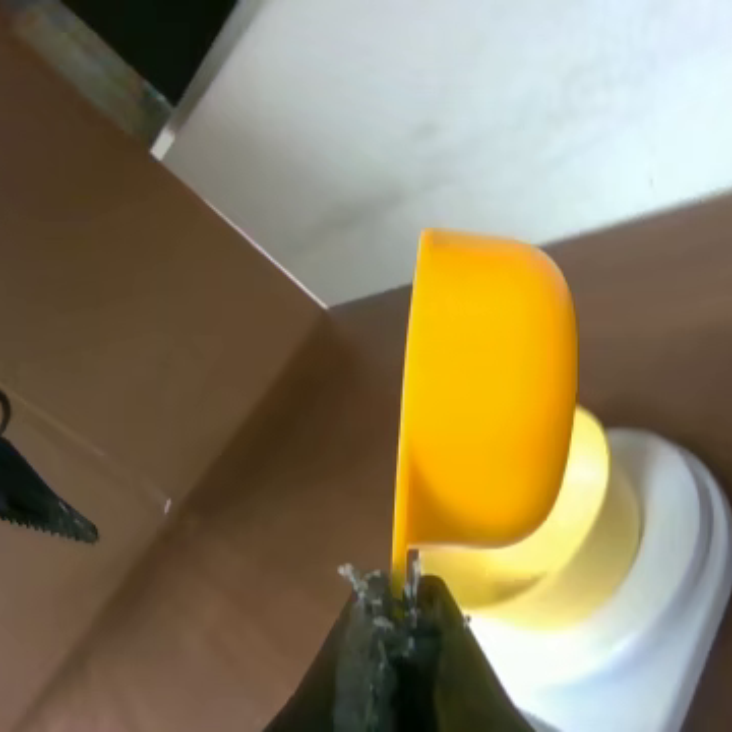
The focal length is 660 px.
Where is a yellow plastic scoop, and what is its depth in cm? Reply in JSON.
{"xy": [491, 322], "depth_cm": 10.7}
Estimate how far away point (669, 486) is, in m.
0.33
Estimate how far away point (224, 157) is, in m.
0.94
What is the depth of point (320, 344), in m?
1.04
